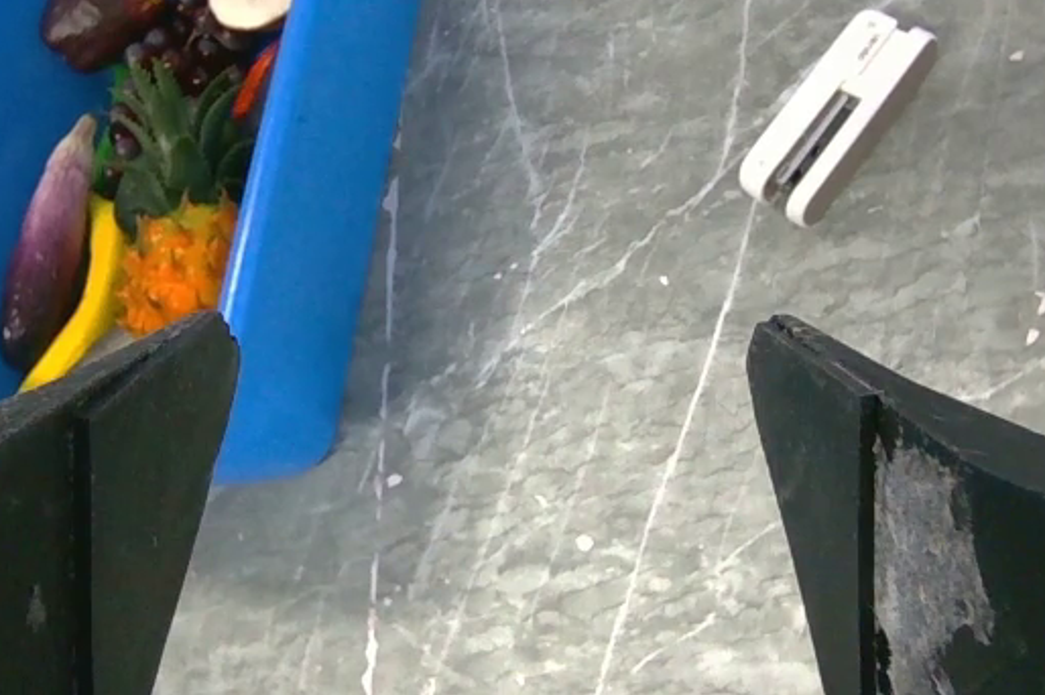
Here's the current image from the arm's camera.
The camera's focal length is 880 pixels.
Q: How far apart, point to point, are the orange pineapple at (179, 190) and the food at (41, 281)?
A: 15.3 centimeters
Q: Order the orange pineapple at (179, 190) and the food at (41, 281) by distance to the camera: which is closest?
A: the orange pineapple
Q: Measure longest side of the food at (41, 281).
A: 17.0 centimeters
